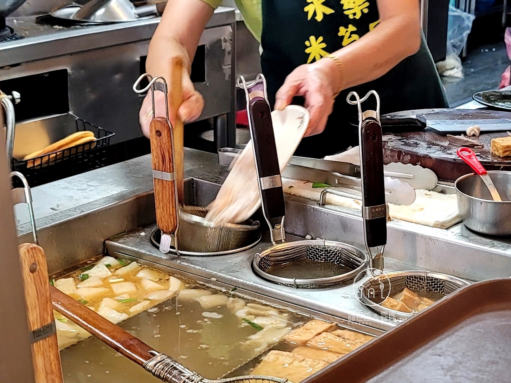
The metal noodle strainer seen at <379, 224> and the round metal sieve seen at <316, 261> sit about 0.13 meters from each other.
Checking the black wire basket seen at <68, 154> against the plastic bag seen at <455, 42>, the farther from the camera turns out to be the plastic bag.
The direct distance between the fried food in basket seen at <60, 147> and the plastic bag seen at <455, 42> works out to 2.33 meters.
